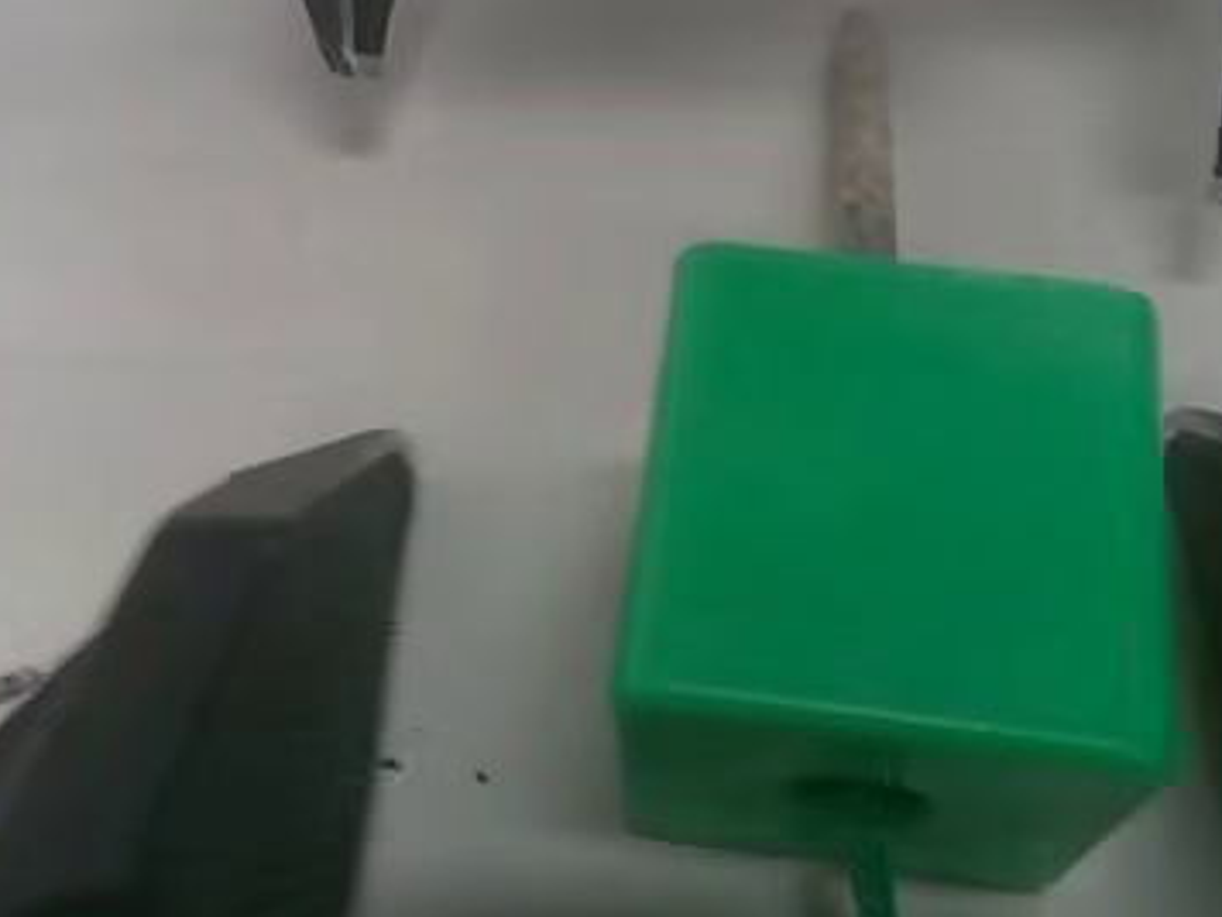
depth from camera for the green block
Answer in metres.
~0.070 m
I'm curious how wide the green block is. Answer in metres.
~0.028 m
